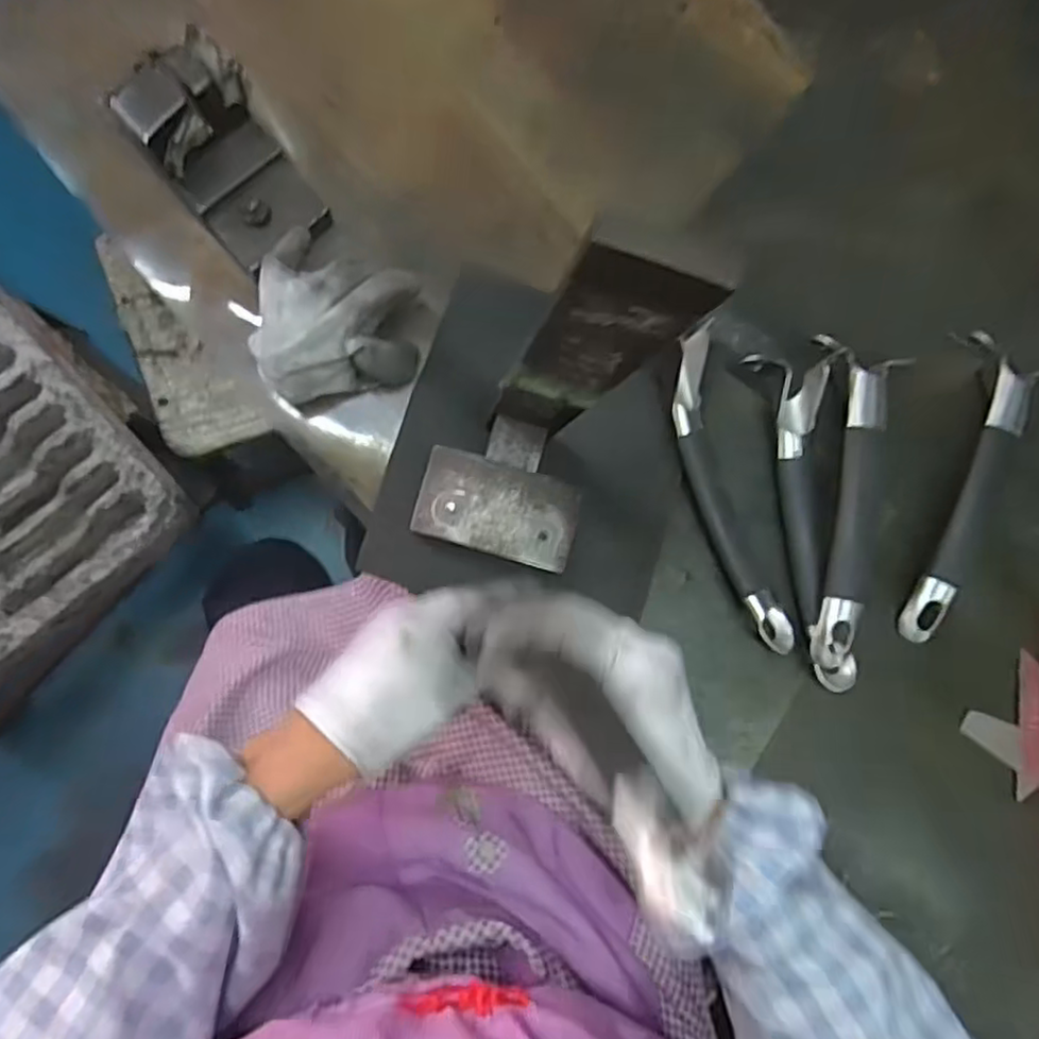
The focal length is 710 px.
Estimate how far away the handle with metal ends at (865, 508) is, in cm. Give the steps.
Edge pixels: (876, 362), (817, 666)
Actual span ~ 20.3 cm
Span in pixels = sqrt((876 - 817)**2 + (666 - 362)**2) = 310 px
Distance from the camera = focal length * actual span / span in pixels = 710 * 20.3 / 310 = 46.5 cm
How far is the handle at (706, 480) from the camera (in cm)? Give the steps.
Edge pixels: (691, 328), (771, 651)
Actual span ~ 21.2 cm
Span in pixels = sqrt((771 - 691)**2 + (651 - 328)**2) = 333 px
Distance from the camera = focal length * actual span / span in pixels = 710 * 21.2 / 333 = 45.2 cm
